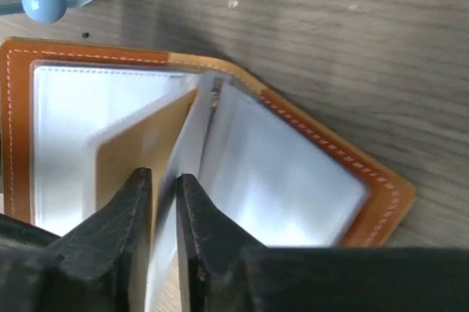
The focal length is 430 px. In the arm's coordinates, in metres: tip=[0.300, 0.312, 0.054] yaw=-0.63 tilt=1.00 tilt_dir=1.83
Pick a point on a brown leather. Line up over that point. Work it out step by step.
Brown leather: at (390, 199)
Going straight down, the gripper lands at: (166, 178)
Offset right in the picture ≈ 0.061 m
Offset up in the picture ≈ 0.006 m (measured in the arm's xy plane; from this camera angle, the point appears below the landing spot)
Picture right, in the arm's axes = (cos(yaw), sin(yaw)) = (cos(-0.63), sin(-0.63)) = (0.808, -0.589)
Picture up, in the arm's axes = (-sin(yaw), cos(yaw)) = (0.589, 0.808)
Move = offset right × picture right + offset up × picture up = 0.061 × (0.808, -0.589) + 0.006 × (0.589, 0.808) = (0.053, -0.031) m
Target = tip + move = (0.300, 0.312) + (0.053, -0.031) = (0.353, 0.281) m
Distance to move = √(0.053² + (-0.031)²) = 0.061 m
Lined up before the move (within 0.02 m)? 0.061 ≥ 0.02, so no
